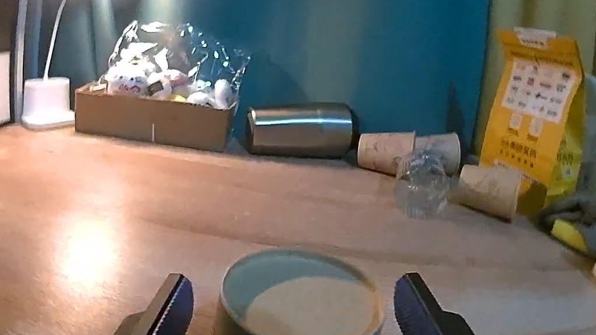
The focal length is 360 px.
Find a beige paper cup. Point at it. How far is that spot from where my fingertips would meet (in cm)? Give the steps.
Where the fingertips would meet: pixel (298, 281), depth ≈ 12.9 cm
Beige paper cup: pixel (380, 152), depth ≈ 51.5 cm
Forward = object depth - fingertip depth = 51.5 - 12.9 = 38.6 cm
Right of the fingertips ≈ 12.5 cm
Down from the fingertips ≈ -8.1 cm
Distance = √(forward² + right² + down²) = √(38.6² + 12.5² + (-8.1)²) = 41.4 cm
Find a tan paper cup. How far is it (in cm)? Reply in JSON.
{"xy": [297, 320], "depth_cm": 9.8}
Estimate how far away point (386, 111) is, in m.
0.599
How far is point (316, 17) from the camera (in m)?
0.553
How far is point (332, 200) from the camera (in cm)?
40.3
